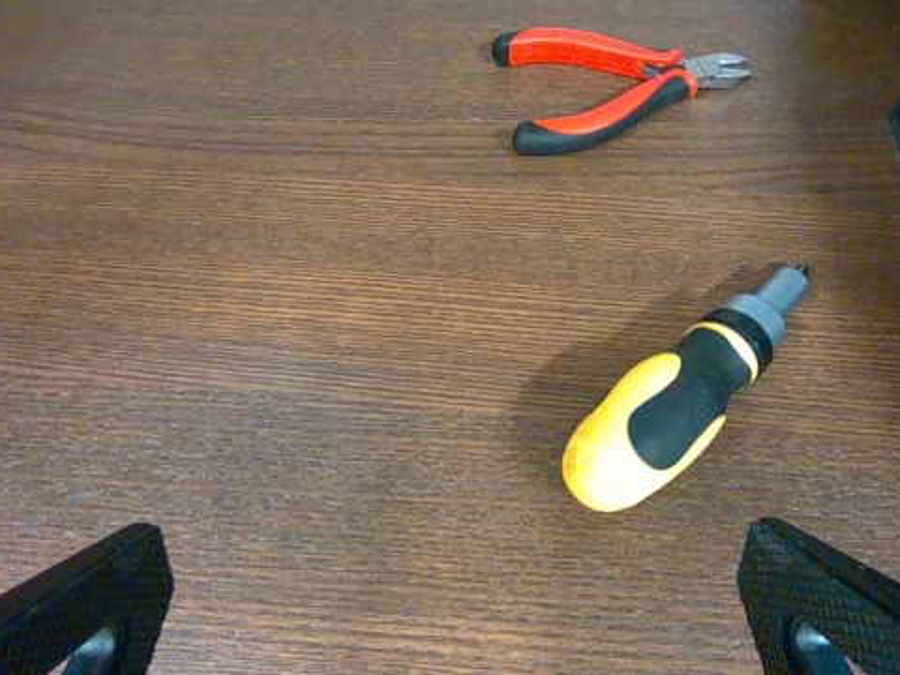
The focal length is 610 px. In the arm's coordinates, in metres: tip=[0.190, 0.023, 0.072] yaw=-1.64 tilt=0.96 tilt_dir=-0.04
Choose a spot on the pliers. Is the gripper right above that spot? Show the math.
Pliers: at (675, 75)
Where the gripper would land: (465, 607)
Gap right in the picture ≈ 0.087 m
Gap up in the picture ≈ 0.203 m
Picture right, in the arm's axes = (cos(yaw), sin(yaw)) = (cos(-1.64), sin(-1.64)) = (-0.069, -0.998)
Picture up, in the arm's axes = (-sin(yaw), cos(yaw)) = (0.998, -0.069)
Move = gap right × picture right + gap up × picture up = 0.087 × (-0.069, -0.998) + 0.203 × (0.998, -0.069) = (0.197, -0.101) m
New position = tip + move = (0.190, 0.023) + (0.197, -0.101) = (0.387, -0.078) m
Length of the move = √(0.197² + (-0.101)²) = 0.221 m
Lined up (within 0.02 m)? 0.221 ≥ 0.02, so no
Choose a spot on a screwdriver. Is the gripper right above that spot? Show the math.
Screwdriver: at (655, 422)
Where the gripper would land: (465, 607)
Gap right in the picture ≈ 0.051 m
Gap up in the picture ≈ 0.043 m
Picture right, in the arm's axes = (cos(yaw), sin(yaw)) = (cos(-1.64), sin(-1.64)) = (-0.069, -0.998)
Picture up, in the arm's axes = (-sin(yaw), cos(yaw)) = (0.998, -0.069)
Move = gap right × picture right + gap up × picture up = 0.051 × (-0.069, -0.998) + 0.043 × (0.998, -0.069) = (0.039, -0.054) m
New position = tip + move = (0.190, 0.023) + (0.039, -0.054) = (0.229, -0.031) m
Length of the move = √(0.039² + (-0.054)²) = 0.067 m
Lined up (within 0.02 m)? 0.067 ≥ 0.02, so no
